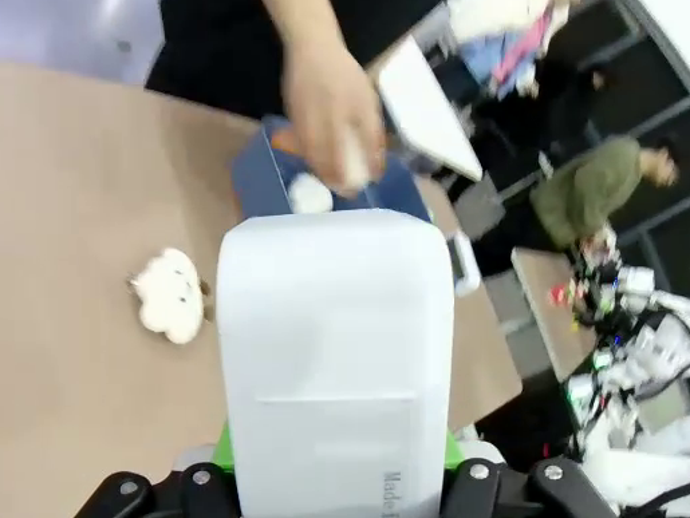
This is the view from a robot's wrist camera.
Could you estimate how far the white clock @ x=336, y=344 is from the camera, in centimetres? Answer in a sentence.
The white clock @ x=336, y=344 sits 9.3cm from the camera.
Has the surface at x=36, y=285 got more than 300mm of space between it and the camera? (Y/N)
Y
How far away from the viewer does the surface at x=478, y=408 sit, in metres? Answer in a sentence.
Measured from the camera, the surface at x=478, y=408 is 0.933m away.
